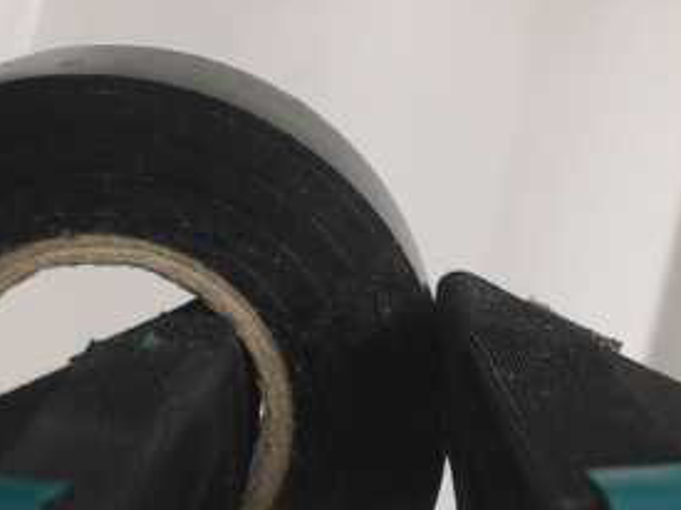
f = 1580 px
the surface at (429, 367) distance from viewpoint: 15 centimeters
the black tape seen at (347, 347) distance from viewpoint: 15 centimeters
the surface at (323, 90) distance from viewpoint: 37 centimeters
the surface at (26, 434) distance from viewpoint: 11 centimeters
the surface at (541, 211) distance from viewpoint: 37 centimeters
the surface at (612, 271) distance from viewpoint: 37 centimeters
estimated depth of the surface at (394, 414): 15 centimeters
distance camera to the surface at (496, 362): 14 centimeters
